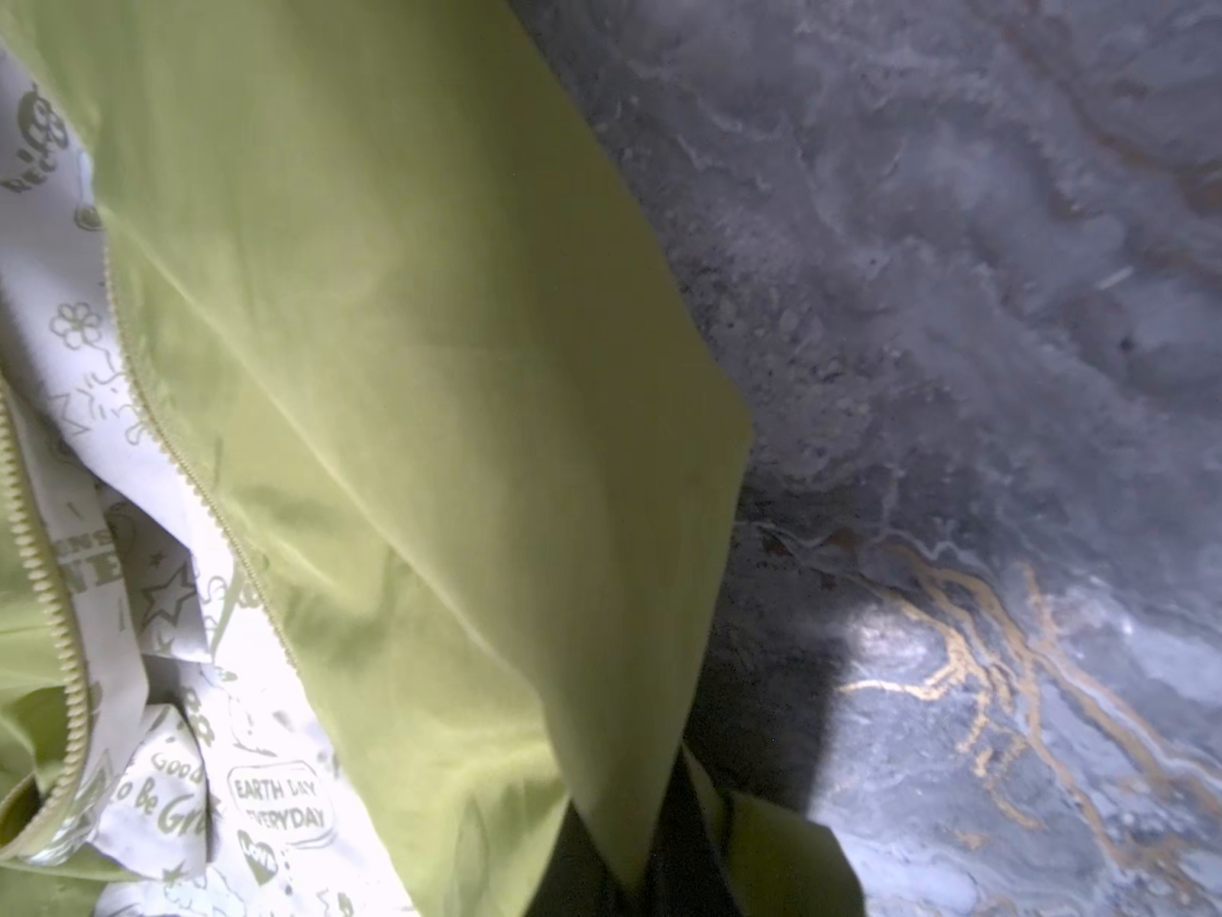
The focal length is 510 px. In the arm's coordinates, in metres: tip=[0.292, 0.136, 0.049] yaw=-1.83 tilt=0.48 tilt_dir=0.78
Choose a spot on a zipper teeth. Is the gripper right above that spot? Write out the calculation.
Zipper teeth: at (33, 549)
Going straight down, the gripper lands at: (690, 625)
Gap right in the picture ≈ -0.187 m
Gap up in the picture ≈ 0.007 m
Picture right, in the arm's axes = (cos(yaw), sin(yaw)) = (cos(-1.83), sin(-1.83)) = (-0.256, -0.967)
Picture up, in the arm's axes = (-sin(yaw), cos(yaw)) = (0.967, -0.256)
Move = gap right * picture right + gap up * picture up = -0.187 * (-0.256, -0.967) + 0.007 * (0.967, -0.256) = (0.055, 0.179) m
Goal = tip + move = (0.292, 0.136) + (0.055, 0.179) = (0.347, 0.315) m
Distance to move = sqrt(0.055^2 + 0.179^2) = 0.187 m
Lined up (within 0.02 m)? 0.187 >= 0.02, so no
